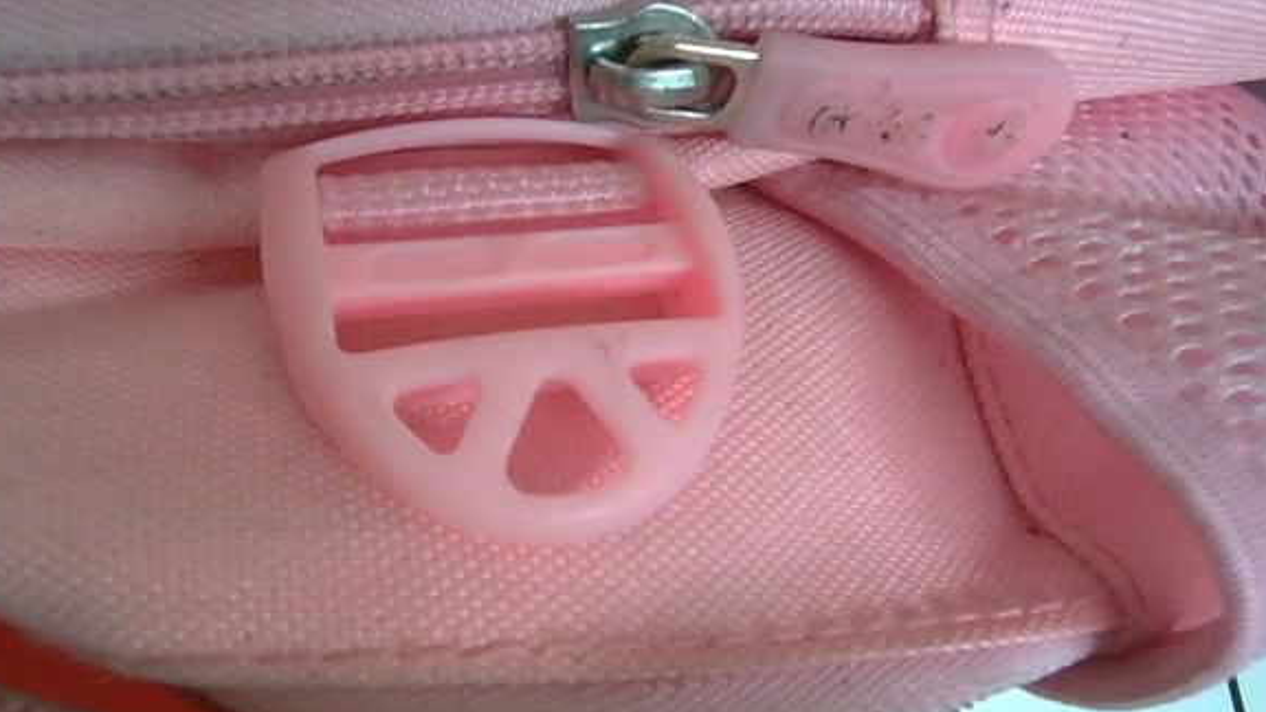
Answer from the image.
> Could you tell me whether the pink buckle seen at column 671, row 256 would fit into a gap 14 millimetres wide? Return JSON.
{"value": false}
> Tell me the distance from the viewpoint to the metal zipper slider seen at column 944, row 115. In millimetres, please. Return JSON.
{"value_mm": 72}
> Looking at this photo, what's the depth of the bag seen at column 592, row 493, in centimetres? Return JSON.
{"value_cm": 5.9}
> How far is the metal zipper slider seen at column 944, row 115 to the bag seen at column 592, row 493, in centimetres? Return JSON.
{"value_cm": 4.5}
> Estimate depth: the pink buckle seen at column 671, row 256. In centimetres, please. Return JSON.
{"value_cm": 6.7}
